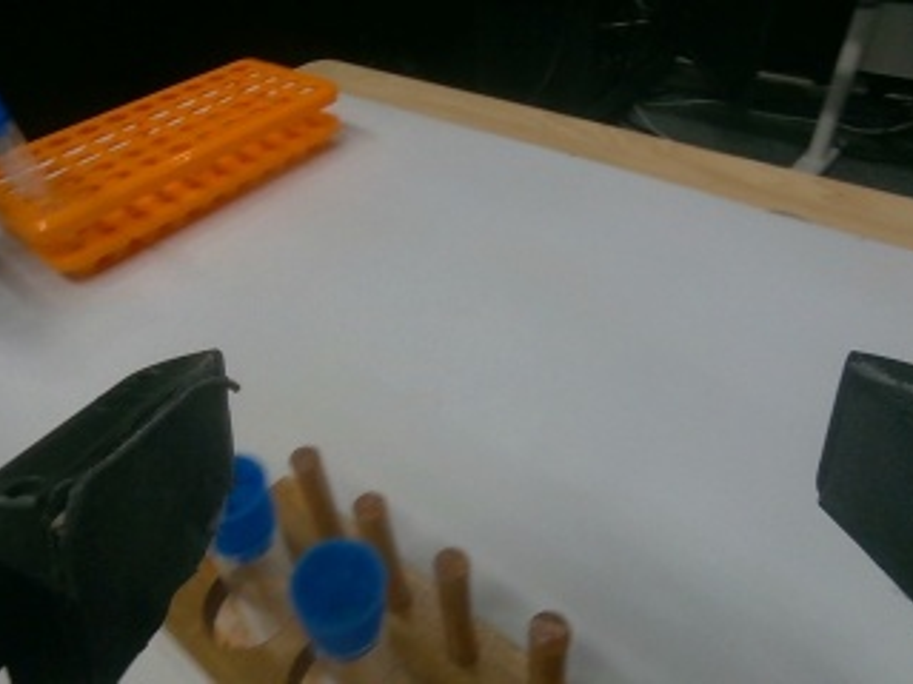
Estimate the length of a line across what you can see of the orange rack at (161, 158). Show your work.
Actual span ≈ 23.8 cm
Edge pixels: (8, 230), (335, 96)
Span in the image = √((335 − 8)² + (230 − 96)²) = 353 px
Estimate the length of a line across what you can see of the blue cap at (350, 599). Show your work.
Actual span ≈ 1.5 cm
Edge pixels: (292, 599), (383, 599)
Span in the image = 383 − 292 = 91 px
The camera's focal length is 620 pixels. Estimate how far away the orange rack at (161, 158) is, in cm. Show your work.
Distance from the camera = focal length × actual span ÷ span in the image = 620 × 23.8 ÷ 353 = 41.8 cm
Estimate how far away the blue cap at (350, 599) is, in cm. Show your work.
Distance from the camera = focal length × actual span ÷ span in the image = 620 × 1.5 ÷ 91 = 10.2 cm
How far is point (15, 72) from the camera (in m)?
0.904
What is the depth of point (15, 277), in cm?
40.5
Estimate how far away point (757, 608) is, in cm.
21.8
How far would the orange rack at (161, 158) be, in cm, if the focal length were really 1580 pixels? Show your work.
Distance from the camera = focal length × actual span ÷ span in the image = 1580 × 23.8 ÷ 353 = 106.5 cm
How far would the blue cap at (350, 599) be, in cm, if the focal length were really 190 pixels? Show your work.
Distance from the camera = focal length × actual span ÷ span in the image = 190 × 1.5 ÷ 91 = 3.1 cm
